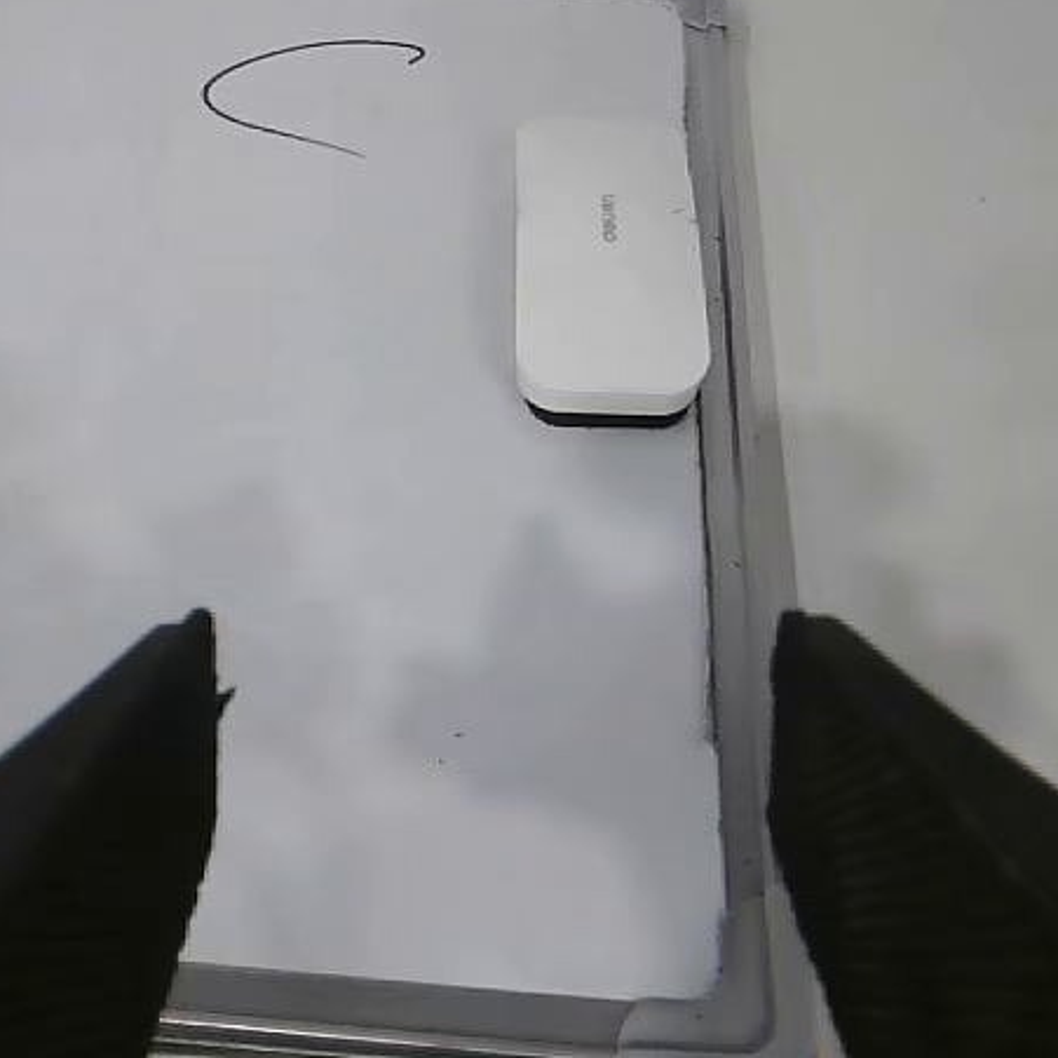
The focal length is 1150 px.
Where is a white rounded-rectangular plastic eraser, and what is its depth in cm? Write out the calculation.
Location: (615, 341)
Endpoints: (517, 267), (700, 267)
Apparent span = 700 - 517 = 183 px
Real span ~ 6.0 cm
Depth = focal length * real span / apparent span = 1150 * 6.0 / 183 = 37.7 cm
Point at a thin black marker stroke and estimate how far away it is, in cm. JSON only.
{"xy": [364, 43], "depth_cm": 48.9}
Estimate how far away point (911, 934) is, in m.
0.086
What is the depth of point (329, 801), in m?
0.303
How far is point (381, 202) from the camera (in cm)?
43.4
